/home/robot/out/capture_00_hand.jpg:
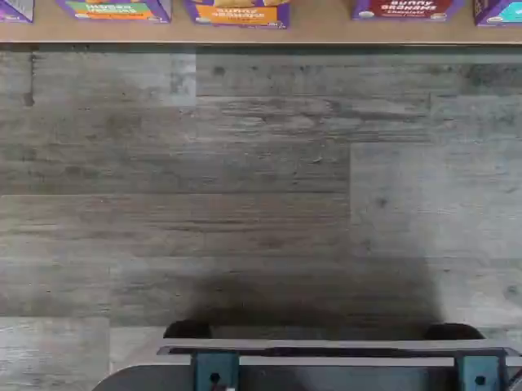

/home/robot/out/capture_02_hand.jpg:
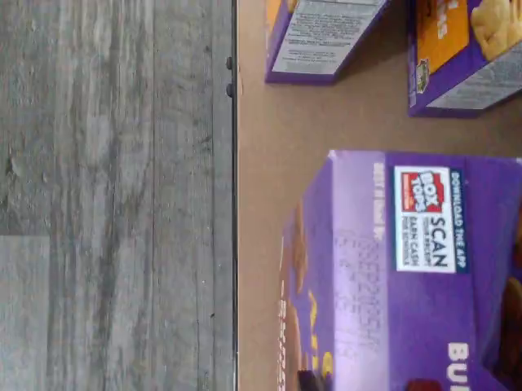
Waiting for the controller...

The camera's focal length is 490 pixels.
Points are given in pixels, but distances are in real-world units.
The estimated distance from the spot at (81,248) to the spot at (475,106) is 30.3 cm.
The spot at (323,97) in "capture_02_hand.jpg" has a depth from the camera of 34.7 cm.
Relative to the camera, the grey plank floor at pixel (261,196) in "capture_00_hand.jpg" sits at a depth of 79.4 cm.
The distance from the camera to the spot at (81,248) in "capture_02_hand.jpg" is 38.0 cm.
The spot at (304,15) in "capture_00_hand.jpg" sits 71.9 cm from the camera.
